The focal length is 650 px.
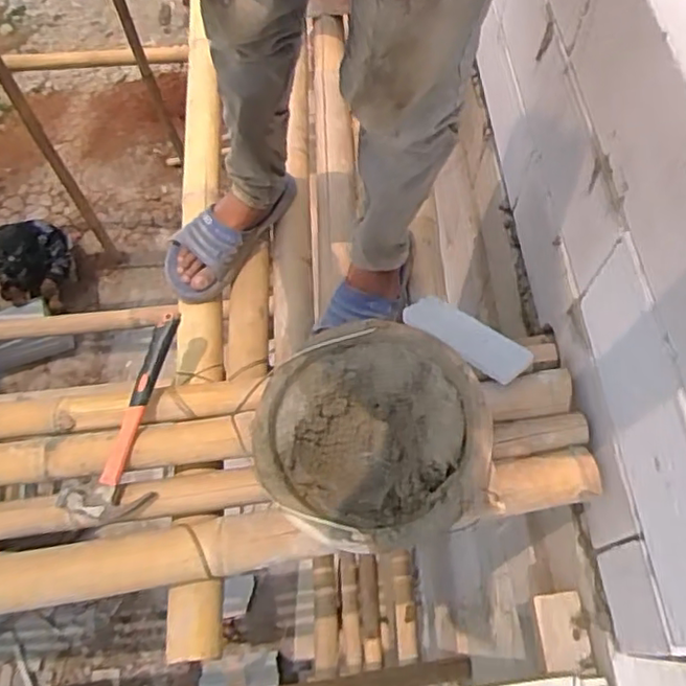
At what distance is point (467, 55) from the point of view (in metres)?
0.614

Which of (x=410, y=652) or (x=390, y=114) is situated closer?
(x=390, y=114)

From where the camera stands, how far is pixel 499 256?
4.586 ft

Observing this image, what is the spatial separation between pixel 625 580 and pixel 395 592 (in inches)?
63.81

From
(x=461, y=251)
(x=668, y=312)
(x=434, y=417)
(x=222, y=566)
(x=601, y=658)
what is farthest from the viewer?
(x=461, y=251)

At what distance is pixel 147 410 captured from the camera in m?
0.943

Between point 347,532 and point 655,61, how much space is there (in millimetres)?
585

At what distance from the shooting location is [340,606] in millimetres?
2402

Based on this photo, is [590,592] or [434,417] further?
[590,592]

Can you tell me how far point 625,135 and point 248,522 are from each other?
67.2 cm

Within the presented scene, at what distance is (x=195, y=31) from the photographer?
1.334m

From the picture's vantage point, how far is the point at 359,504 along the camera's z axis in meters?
0.779

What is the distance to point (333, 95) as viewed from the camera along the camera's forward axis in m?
1.250

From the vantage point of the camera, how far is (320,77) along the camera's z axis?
1275 mm

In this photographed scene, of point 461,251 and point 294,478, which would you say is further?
point 461,251

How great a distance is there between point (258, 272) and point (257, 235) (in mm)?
64

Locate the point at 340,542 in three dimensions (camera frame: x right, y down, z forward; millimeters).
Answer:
(0, 194, 702)

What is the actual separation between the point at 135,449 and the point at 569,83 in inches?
30.73

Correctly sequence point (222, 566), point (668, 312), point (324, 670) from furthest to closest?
point (324, 670) > point (222, 566) > point (668, 312)

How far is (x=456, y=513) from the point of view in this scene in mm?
699

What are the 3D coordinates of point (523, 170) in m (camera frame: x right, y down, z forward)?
(0.325, -0.313, 1.122)

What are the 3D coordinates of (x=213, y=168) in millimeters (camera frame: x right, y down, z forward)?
(-236, -328, 1186)

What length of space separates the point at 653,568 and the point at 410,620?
1.695m
